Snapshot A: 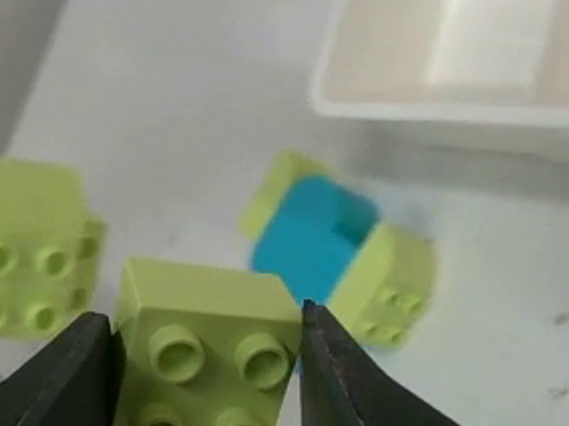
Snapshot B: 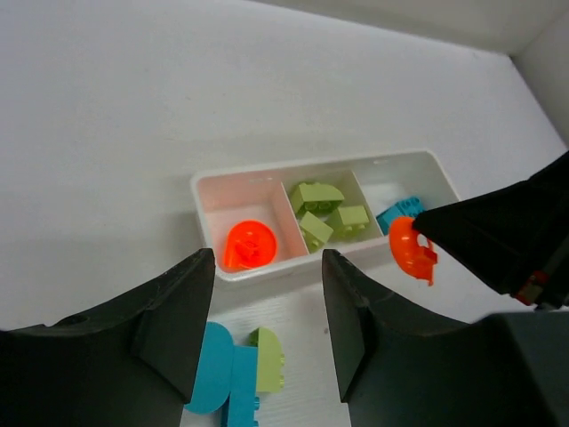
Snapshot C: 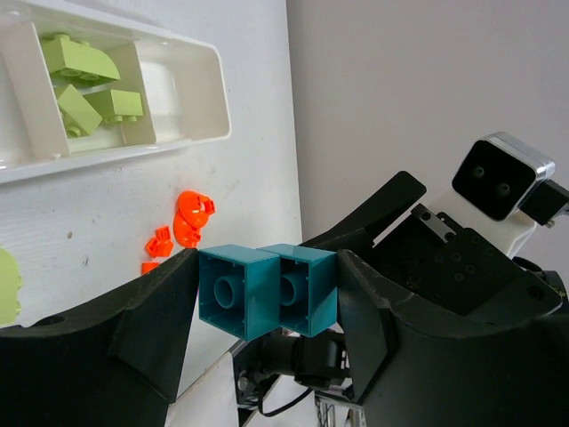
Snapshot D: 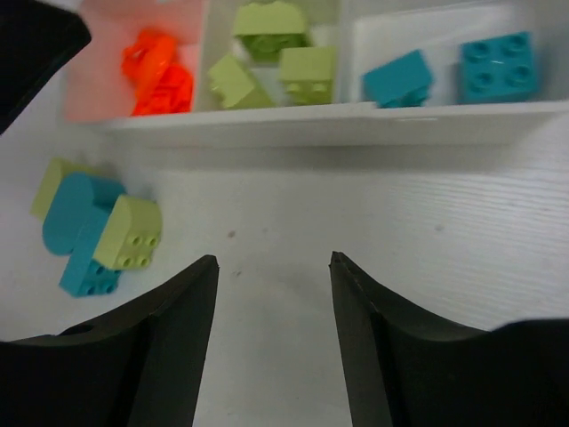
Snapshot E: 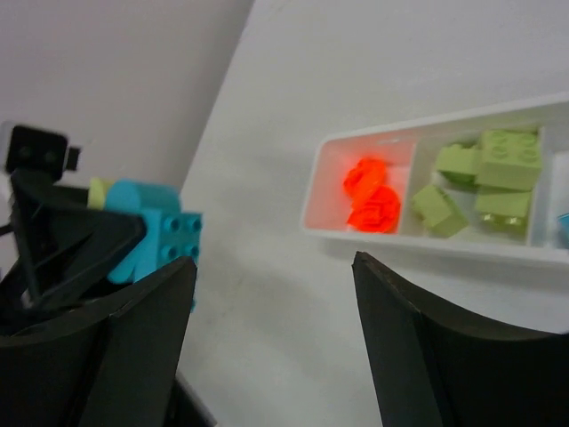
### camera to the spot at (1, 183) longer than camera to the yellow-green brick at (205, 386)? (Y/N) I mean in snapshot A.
Y

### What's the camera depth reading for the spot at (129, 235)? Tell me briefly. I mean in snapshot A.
Looks like 51.8cm.

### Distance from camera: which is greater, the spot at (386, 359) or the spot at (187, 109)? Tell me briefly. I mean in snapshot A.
The spot at (187, 109), it's more distant.

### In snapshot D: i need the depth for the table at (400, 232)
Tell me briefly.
About 20.1cm.

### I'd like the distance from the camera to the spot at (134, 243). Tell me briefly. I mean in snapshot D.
I'd estimate 23.8cm.

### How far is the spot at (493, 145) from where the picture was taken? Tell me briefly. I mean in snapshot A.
31.5cm or so.

